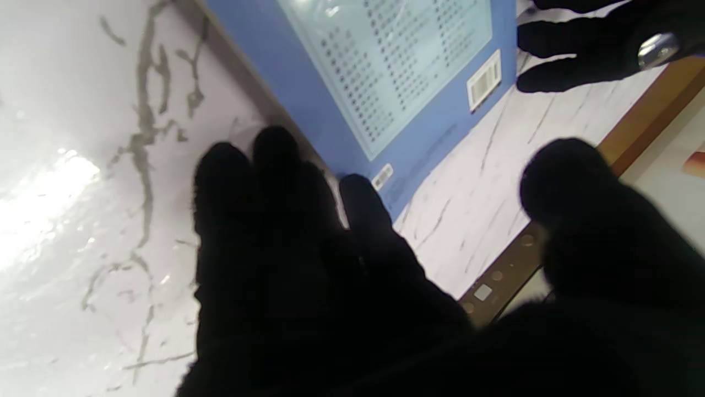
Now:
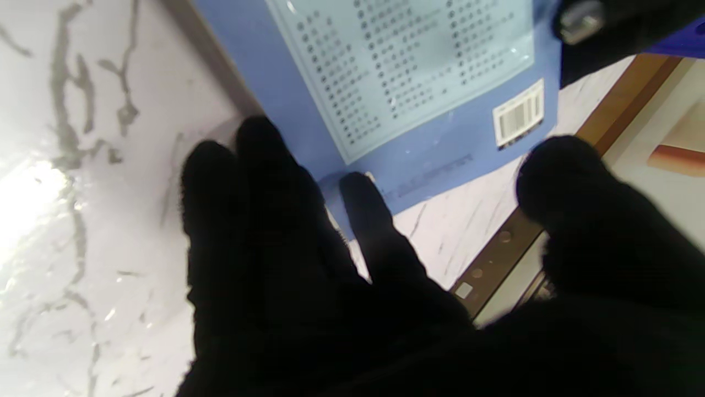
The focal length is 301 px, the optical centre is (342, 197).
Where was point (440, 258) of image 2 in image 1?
[461, 255]
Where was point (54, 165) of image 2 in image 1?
[134, 140]
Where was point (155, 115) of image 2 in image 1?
[217, 100]
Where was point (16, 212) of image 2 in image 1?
[101, 179]
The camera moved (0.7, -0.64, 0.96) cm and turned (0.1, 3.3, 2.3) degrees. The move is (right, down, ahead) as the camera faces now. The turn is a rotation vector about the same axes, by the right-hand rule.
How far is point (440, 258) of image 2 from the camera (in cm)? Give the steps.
Same point in image 1: (461, 255)
Lens distortion: small
Corrected for the turn = (461, 255) rotated by (-0.1, -3.3, -2.3) degrees = (444, 250)
Parallax in y = 250 - 258 = -8 px, too small to triangulate
Depth: about 32.8 cm
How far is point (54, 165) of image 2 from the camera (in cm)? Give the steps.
Same point in image 1: (134, 140)
Lens distortion: small
Corrected for the turn = (134, 140) rotated by (-0.1, -3.3, -2.3) degrees = (105, 147)
Parallax in x = 105 - 54 = 51 px
Pixels from centre = 105 - 342 = -237 px
Depth = (focal length * move right - pixels from centre * move ahead) / parallax = (301 * 0.7 - (-237) * 0.96) / 51 = (210.7 - (-227.52)) / 51 = 438.22 / 51 = 8.6 cm
